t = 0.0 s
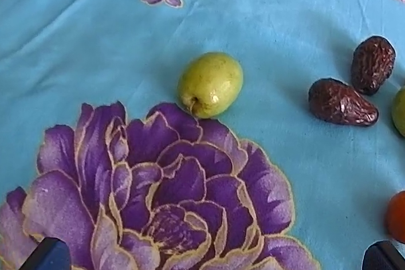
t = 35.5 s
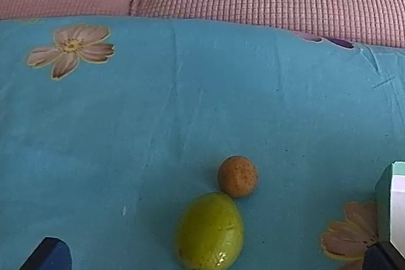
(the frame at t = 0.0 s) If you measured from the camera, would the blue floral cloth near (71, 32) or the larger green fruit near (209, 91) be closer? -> larger green fruit
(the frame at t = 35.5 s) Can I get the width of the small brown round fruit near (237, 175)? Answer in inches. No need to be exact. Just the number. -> 1
